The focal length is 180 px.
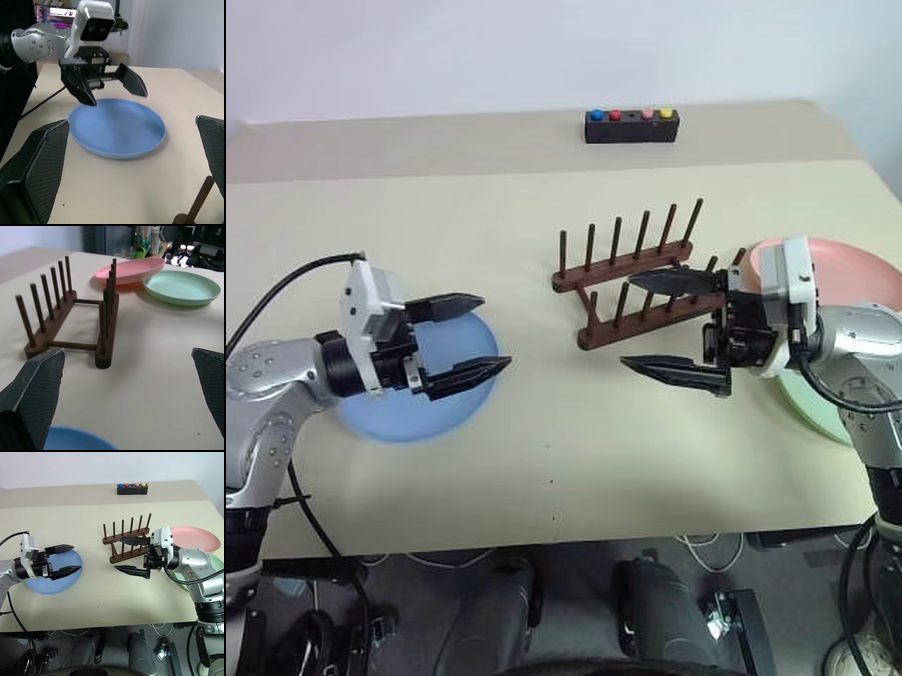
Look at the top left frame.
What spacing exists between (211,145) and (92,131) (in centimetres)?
27.2

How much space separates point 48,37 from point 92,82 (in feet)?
0.350

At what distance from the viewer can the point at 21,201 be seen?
0.059 metres

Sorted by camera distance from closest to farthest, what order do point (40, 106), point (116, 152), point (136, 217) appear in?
point (136, 217) → point (116, 152) → point (40, 106)

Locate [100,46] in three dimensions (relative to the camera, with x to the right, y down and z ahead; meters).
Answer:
(-0.017, -0.100, 0.281)

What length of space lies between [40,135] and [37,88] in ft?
1.532

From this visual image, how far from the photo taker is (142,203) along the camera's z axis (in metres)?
0.230

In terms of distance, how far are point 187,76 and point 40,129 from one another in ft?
2.459

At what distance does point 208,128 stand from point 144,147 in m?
0.226

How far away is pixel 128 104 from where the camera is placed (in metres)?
0.423

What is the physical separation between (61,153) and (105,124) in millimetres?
277

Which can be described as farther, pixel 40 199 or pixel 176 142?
pixel 176 142

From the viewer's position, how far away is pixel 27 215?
0.062m

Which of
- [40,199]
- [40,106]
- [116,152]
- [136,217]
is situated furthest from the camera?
[40,106]

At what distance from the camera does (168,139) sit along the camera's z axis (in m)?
0.350

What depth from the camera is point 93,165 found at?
0.908 ft

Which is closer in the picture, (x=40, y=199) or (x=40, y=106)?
(x=40, y=199)

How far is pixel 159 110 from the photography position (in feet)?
1.495

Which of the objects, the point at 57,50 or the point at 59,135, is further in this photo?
the point at 57,50

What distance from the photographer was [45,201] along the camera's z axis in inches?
2.73

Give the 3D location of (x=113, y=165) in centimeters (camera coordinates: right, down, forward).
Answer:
(0.3, 8.2, 27.9)

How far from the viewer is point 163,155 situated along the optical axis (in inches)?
12.12

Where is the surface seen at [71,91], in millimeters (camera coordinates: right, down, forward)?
(-55, -28, 254)
